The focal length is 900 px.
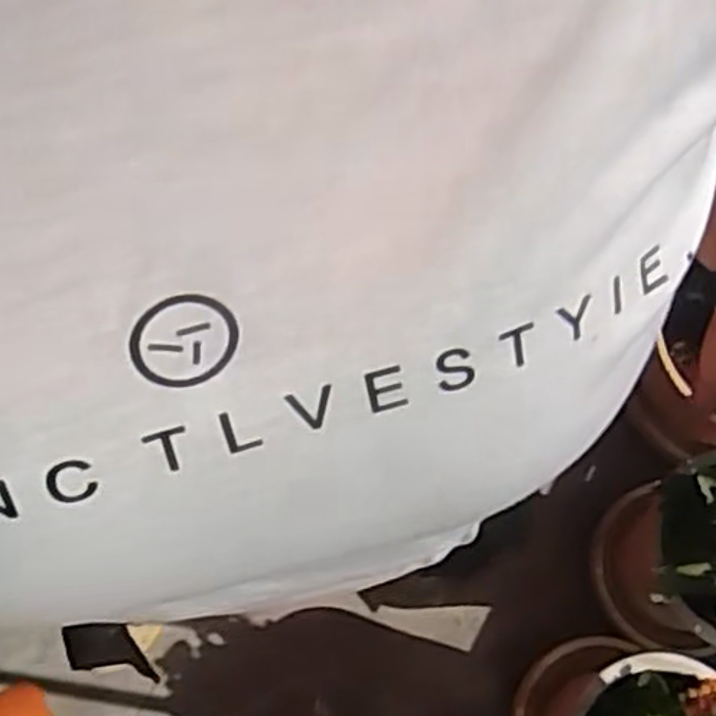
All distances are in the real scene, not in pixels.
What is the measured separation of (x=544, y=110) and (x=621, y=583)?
1.18m

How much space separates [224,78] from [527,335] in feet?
0.33

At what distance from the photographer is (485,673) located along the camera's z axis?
4.360ft

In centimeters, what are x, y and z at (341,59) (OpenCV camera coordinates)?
(-0.3, -6.1, 18.2)

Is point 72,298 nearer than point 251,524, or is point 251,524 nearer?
point 72,298

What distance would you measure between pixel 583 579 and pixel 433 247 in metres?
1.20

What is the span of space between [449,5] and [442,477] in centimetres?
12.8

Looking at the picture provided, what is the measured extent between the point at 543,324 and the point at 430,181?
2.05 inches

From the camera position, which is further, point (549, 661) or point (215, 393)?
point (549, 661)

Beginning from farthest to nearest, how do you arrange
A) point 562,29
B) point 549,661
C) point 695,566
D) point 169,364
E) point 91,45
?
point 549,661 > point 695,566 > point 169,364 > point 562,29 > point 91,45

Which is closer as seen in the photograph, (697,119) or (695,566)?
(697,119)

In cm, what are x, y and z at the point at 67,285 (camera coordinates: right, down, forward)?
(-6.0, -1.6, 19.4)

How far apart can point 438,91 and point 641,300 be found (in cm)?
9.0

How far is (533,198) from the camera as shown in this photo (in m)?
0.21

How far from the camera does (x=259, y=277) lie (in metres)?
0.20

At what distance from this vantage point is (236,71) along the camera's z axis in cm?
17.7

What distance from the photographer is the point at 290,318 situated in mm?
212

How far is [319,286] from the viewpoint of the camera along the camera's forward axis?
8.23 inches

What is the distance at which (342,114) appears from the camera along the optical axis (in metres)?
0.19

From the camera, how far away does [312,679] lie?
1378 millimetres

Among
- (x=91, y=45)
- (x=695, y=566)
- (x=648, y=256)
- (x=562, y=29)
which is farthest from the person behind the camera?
(x=695, y=566)

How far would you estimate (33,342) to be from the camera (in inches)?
7.83

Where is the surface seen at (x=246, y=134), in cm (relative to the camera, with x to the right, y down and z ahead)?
(-2.3, -4.6, 18.5)
